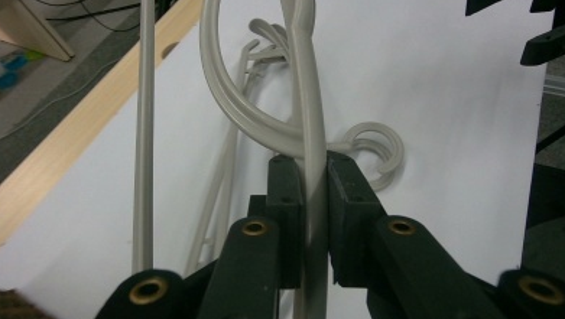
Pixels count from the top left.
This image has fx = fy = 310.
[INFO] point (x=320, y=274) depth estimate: 8.9 cm
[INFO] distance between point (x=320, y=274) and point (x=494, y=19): 52.8 cm
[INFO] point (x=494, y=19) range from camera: 45.2 cm
